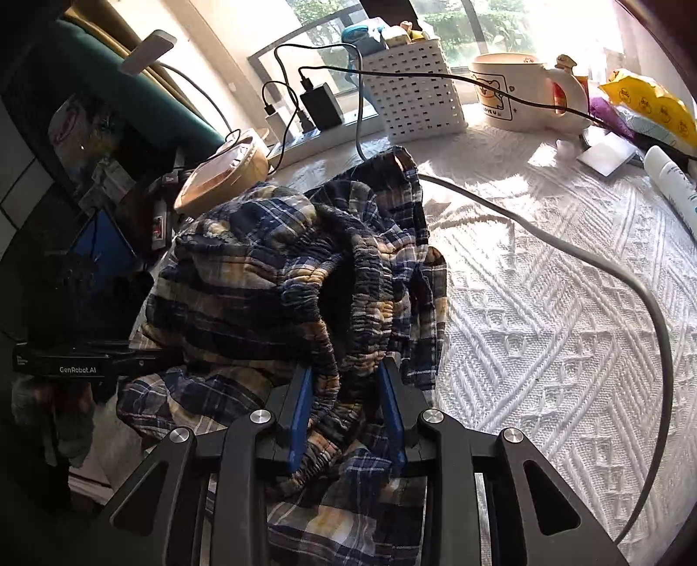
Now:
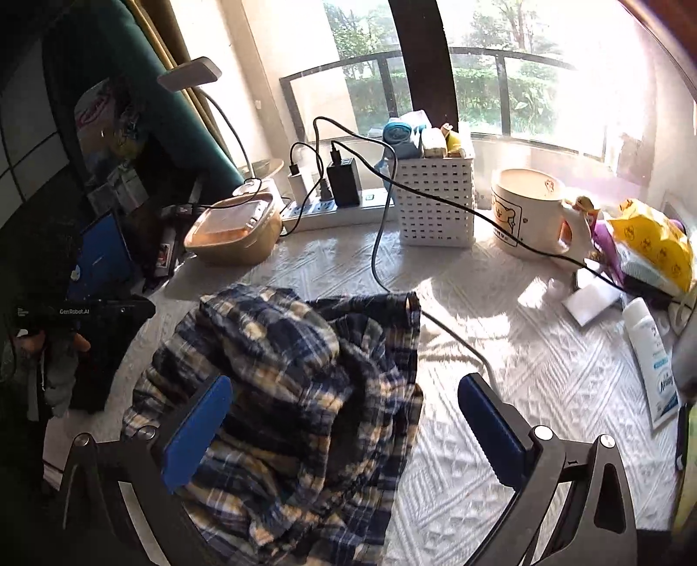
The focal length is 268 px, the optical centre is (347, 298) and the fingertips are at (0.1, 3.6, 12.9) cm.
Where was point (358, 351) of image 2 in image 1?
[340, 211]
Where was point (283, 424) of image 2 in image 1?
[267, 321]
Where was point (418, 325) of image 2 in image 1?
[419, 183]
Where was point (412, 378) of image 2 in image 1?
[423, 236]
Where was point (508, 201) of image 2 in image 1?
[488, 73]
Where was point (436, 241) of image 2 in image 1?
[427, 132]
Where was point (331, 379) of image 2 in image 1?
[311, 250]
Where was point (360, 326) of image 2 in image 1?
[342, 191]
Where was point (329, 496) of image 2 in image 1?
[343, 410]
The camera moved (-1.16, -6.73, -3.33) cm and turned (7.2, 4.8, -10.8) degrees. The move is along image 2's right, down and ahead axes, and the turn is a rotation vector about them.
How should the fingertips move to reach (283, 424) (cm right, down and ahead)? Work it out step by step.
Same point in image 1: (267, 321)
Lens distortion: too large to triangulate
Depth by eye: about 15.4 cm
Right of the camera: about -4.1 cm
Down from the camera: about 8.1 cm
From the fingertips = (right, down, depth) - fingertips = (-4.1, 8.1, 15.4) - (0.1, 3.6, 12.9) = (-4.2, 4.5, 2.5) cm
Would the fingertips close on that exact spot? no
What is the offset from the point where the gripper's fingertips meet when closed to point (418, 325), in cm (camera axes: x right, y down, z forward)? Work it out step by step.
Same point in image 1: (419, 183)
Lens distortion: too large to triangulate
Depth by eye: about 20.4 cm
Right of the camera: about 5.6 cm
Down from the camera: about 2.2 cm
From the fingertips = (right, down, depth) - fingertips = (5.6, 2.2, 20.4) - (0.1, 3.6, 12.9) = (5.5, -1.4, 7.5) cm
Would the fingertips close on that exact spot? no
